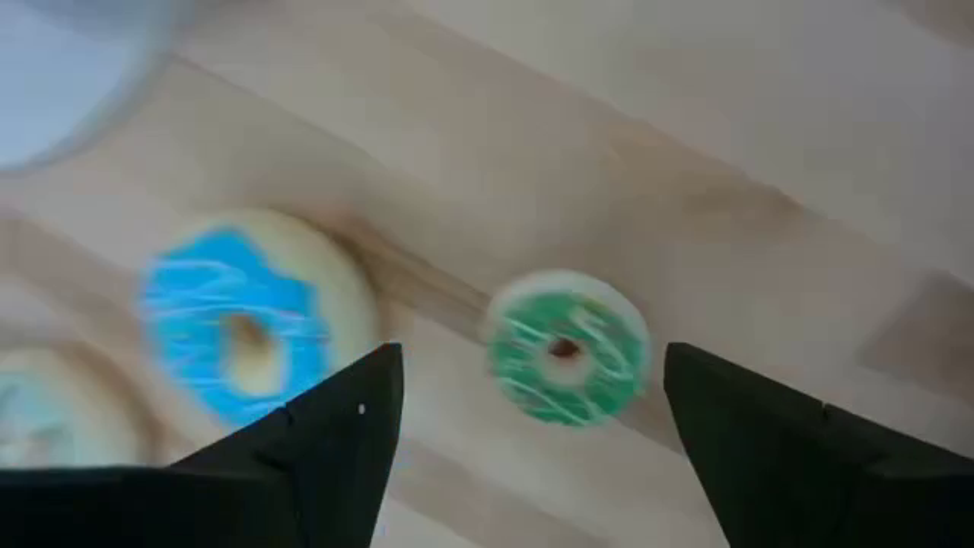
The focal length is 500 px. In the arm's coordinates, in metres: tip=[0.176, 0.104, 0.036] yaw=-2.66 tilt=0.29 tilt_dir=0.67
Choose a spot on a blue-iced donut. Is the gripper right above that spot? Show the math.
Blue-iced donut: pixel (244, 329)
Spot straight below the gripper: (555, 309)
Offset right in the image: about -0.096 m
Offset up in the image: about -0.018 m
Image right, in the arm's axes = (cos(yaw), sin(yaw)) = (cos(-2.66), sin(-2.66)) = (-0.886, -0.463)
Image up, in the arm's axes = (-sin(yaw), cos(yaw)) = (0.463, -0.886)
Move = offset right * image right + offset up * image up = -0.096 * (-0.886, -0.463) + (-0.018) * (0.463, -0.886) = (0.077, 0.060) m
New position = tip + move = (0.176, 0.104) + (0.077, 0.060) = (0.253, 0.164) m
Length of the move = sqrt(0.077^2 + 0.060^2) = 0.098 m
Lined up (within 0.02 m)? 0.098 >= 0.02, so no
